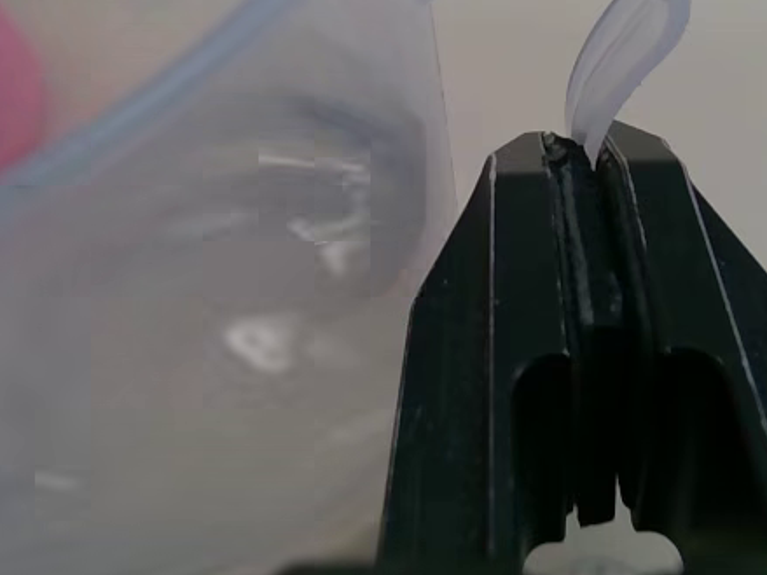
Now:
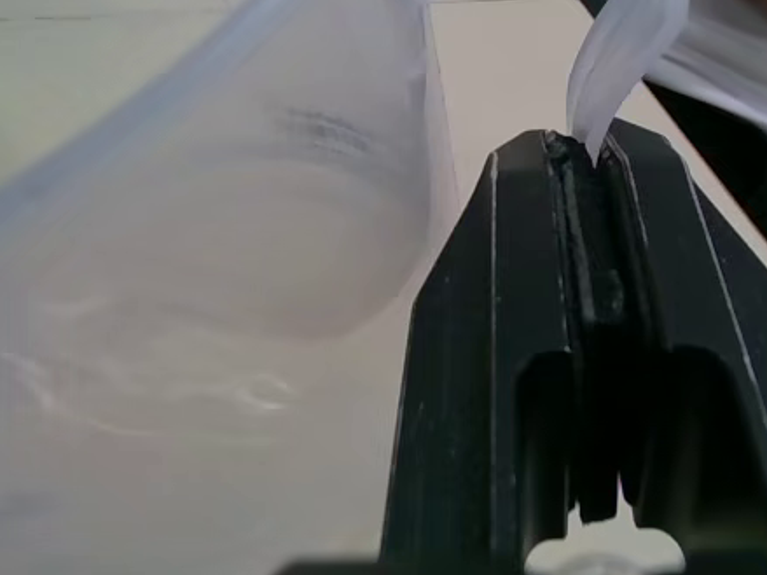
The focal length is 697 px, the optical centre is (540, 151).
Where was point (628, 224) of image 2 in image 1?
on the gripper
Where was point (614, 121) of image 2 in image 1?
on the gripper
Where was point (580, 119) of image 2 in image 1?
moved
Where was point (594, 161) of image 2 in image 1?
on the gripper
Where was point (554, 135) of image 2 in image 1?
on the gripper
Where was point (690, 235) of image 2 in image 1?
on the gripper
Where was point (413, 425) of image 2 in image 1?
on the gripper
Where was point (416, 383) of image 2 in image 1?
on the gripper
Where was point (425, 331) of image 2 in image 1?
on the gripper
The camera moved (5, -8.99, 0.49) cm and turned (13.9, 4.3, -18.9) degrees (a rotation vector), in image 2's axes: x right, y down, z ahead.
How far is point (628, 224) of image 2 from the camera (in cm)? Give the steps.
Match in image 1: it moves with the camera, so can't triangulate
Depth by eye: about 6.7 cm
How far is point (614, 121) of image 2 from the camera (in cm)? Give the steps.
Match in image 1: it moves with the camera, so can't triangulate
Depth by eye: about 8.1 cm
